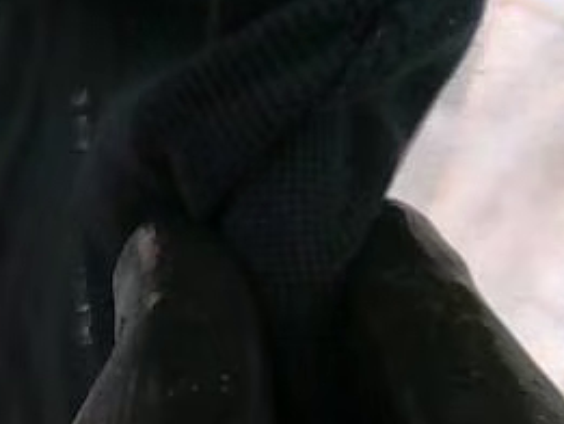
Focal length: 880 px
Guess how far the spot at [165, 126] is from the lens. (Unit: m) approx. 0.080 meters
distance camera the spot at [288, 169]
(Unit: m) approx. 0.076 meters
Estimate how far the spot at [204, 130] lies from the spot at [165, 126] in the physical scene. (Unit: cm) approx. 0.4 centimeters
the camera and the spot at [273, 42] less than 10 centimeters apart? yes
